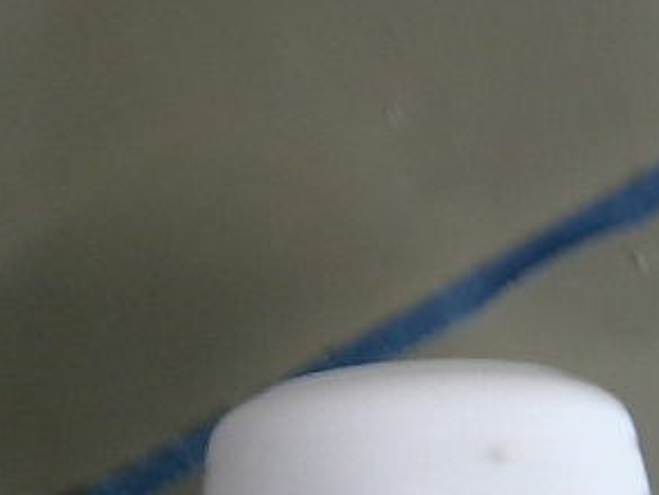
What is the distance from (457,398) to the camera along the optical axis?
0.10m

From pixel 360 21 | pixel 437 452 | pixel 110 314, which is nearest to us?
pixel 437 452

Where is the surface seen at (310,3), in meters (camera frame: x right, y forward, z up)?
(-0.005, 0.245, 0.058)

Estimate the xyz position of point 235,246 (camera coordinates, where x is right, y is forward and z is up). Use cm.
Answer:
(-2.3, 25.5, 0.0)

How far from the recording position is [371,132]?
0.25 meters

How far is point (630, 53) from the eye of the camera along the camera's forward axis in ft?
0.77

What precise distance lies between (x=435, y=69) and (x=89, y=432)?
126mm

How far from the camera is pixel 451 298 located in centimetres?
25.0

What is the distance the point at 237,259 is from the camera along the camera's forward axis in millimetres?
256

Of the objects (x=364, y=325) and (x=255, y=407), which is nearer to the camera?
(x=255, y=407)

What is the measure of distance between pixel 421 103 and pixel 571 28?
0.125ft

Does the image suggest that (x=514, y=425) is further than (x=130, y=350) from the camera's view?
No

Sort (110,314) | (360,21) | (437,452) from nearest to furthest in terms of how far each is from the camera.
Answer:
(437,452)
(360,21)
(110,314)

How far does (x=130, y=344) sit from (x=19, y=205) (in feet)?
0.14

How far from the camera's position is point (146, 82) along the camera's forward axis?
0.25 metres

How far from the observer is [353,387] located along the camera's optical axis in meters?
0.11

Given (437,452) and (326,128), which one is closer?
(437,452)

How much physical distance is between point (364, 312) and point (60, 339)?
3.03 inches

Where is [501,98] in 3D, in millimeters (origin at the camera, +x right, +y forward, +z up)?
(40, 240, 34)

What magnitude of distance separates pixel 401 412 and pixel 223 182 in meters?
0.15

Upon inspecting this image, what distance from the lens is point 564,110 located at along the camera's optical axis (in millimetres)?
238

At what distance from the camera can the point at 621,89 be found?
235 mm
